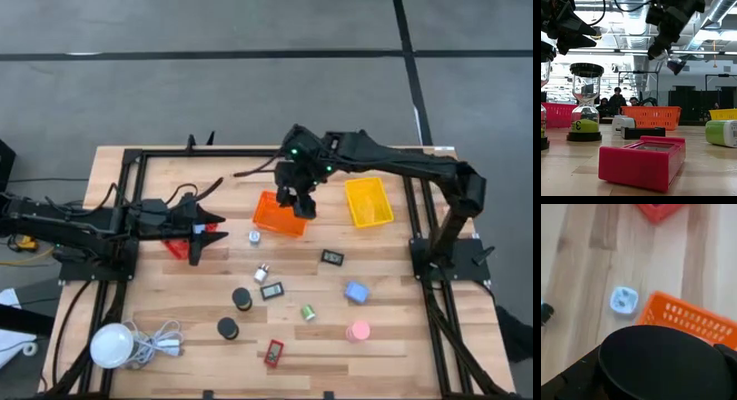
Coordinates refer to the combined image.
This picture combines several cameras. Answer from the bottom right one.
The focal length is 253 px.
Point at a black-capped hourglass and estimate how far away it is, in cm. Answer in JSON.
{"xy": [665, 374], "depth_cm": 8.0}
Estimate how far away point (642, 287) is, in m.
0.327
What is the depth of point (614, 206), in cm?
35.8
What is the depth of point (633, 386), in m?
0.074
